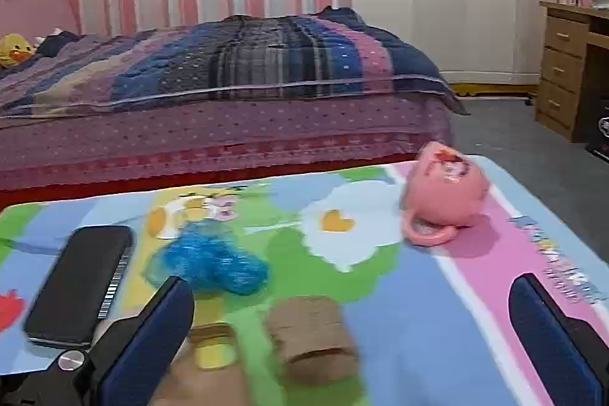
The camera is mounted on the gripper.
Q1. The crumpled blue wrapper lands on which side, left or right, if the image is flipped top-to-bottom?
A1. left

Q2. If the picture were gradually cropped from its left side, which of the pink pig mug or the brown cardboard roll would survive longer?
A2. the pink pig mug

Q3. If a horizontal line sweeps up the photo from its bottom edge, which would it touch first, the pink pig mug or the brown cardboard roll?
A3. the brown cardboard roll

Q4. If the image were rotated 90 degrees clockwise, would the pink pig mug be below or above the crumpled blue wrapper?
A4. below

